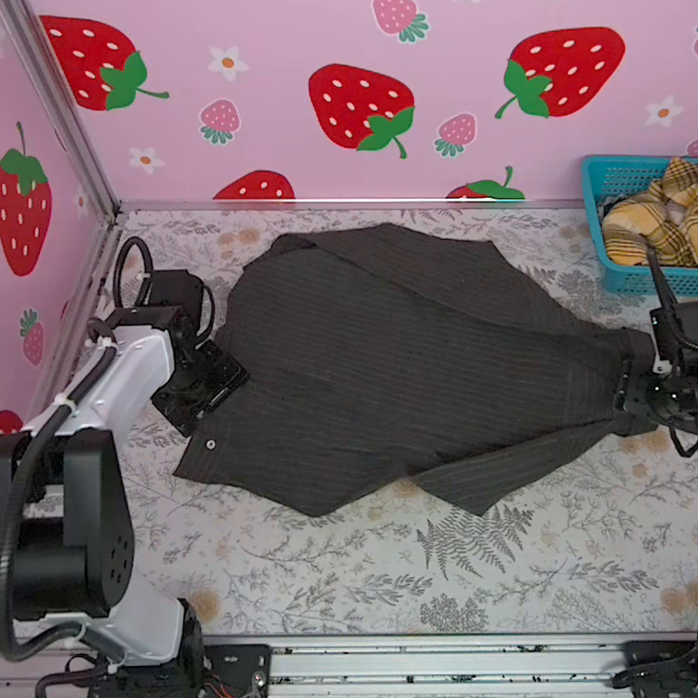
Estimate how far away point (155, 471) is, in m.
0.916
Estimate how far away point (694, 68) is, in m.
1.059
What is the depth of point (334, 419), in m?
0.956
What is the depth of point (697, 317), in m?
0.721
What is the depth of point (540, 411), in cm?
96.9
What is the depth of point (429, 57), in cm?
104.4
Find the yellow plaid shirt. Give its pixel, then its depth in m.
(673, 220), 1.081 m
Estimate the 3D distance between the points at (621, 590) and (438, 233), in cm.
62.6
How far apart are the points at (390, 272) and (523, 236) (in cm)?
25.7
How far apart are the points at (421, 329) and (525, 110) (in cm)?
40.9
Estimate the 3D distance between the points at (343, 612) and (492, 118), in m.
0.787
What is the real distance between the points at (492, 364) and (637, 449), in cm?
23.3
